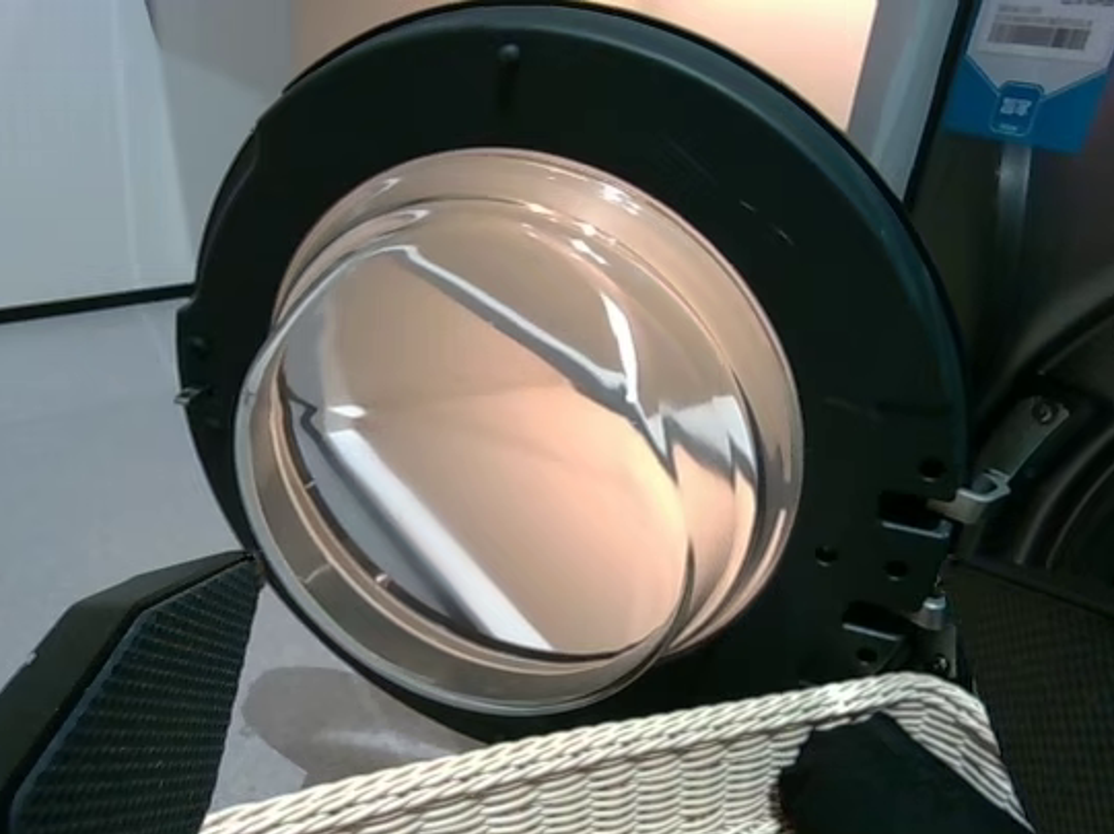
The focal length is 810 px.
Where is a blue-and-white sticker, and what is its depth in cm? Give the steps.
Location: (1032, 73)
Opposite edges: (970, 39), (1102, 86)
Size in pixels = √((1102 − 970)² + (86 − 39)²) = 140 px
Real size ≈ 5.4 cm
Depth = focal length × real size / size in pixels = 810 × 5.4 / 140 = 31.2 cm
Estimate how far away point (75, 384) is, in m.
1.321
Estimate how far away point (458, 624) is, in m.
0.433
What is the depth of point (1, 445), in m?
1.164
